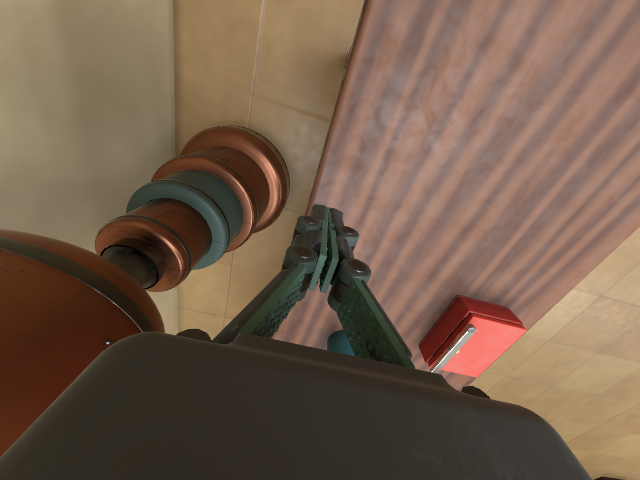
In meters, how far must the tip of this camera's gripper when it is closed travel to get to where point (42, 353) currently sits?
0.297

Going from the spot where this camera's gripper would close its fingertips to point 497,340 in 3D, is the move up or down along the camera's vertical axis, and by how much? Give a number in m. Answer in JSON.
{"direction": "down", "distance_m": 0.219}

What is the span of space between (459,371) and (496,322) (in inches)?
6.47

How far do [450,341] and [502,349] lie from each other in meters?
0.116

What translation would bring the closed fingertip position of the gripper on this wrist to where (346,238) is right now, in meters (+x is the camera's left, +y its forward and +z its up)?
(-0.014, -0.028, -0.006)

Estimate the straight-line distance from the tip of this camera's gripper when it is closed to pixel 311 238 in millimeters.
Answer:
42

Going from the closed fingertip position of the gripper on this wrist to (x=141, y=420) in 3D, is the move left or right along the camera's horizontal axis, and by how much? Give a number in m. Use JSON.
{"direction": "left", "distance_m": 0.027}

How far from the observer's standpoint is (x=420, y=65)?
0.310 metres

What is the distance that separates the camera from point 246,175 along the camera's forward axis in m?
0.847

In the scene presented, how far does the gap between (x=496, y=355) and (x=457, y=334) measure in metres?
0.120

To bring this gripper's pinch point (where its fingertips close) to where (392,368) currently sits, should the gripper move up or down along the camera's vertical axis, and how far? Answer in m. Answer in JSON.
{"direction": "down", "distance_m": 0.038}

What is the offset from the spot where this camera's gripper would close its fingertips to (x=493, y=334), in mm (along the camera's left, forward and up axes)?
(-356, 303, -203)

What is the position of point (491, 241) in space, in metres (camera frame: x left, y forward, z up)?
(-0.329, 0.439, -0.003)

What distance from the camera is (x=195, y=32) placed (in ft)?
3.114

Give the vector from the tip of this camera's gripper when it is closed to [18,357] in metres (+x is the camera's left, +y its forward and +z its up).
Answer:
(0.274, 0.036, -0.113)

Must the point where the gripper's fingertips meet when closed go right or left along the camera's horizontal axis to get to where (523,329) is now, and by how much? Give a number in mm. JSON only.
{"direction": "right", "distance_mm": 410}

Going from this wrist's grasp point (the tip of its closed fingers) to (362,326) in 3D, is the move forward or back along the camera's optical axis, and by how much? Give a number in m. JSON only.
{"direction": "back", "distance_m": 0.076}

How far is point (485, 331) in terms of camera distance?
0.469m

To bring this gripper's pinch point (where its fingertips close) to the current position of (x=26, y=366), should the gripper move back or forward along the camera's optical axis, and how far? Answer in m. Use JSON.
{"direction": "forward", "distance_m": 0.037}

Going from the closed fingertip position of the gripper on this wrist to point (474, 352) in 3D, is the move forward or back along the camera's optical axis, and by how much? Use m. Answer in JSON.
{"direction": "forward", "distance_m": 0.331}
